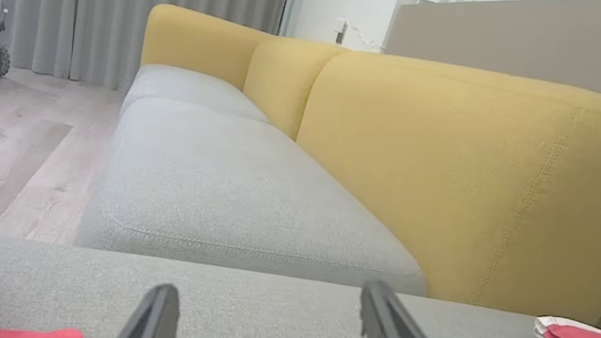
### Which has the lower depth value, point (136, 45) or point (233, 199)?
point (233, 199)

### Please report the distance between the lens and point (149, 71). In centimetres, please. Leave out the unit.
232

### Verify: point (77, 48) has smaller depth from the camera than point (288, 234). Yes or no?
No.

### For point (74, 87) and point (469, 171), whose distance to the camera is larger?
point (74, 87)

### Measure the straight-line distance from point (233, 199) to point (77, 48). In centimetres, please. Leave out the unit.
315

